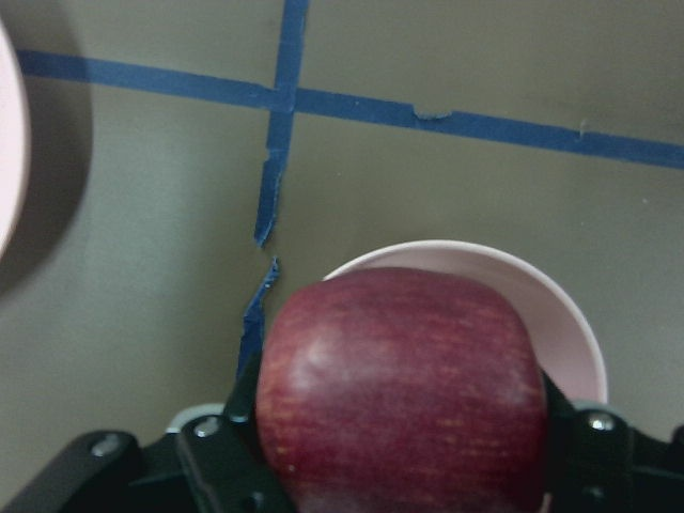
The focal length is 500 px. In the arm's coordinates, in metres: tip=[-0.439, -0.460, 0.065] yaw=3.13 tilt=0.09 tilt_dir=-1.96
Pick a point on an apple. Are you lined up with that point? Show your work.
Apple: pixel (401, 386)
Spot straight below the gripper: (386, 375)
Gap right in the picture ~ 0.000 m
Gap up in the picture ~ 0.015 m (measured in the arm's xy plane; from this camera angle, the point appears below the landing spot)
Picture right, in the arm's axes = (cos(yaw), sin(yaw)) = (cos(3.13), sin(3.13)) = (-1.000, 0.012)
Picture up, in the arm's axes = (-sin(yaw), cos(yaw)) = (-0.012, -1.000)
Move = gap right * picture right + gap up * picture up = 0.000 * (-1.000, 0.012) + 0.015 * (-0.012, -1.000) = (0.000, -0.015) m
New position = tip + move = (-0.439, -0.460) + (0.000, -0.015) = (-0.439, -0.475) m
Distance to move = sqrt(0.000**2 + (-0.015)**2) = 0.015 m
Lined up (within 0.02 m)? 0.015 < 0.02, so yes
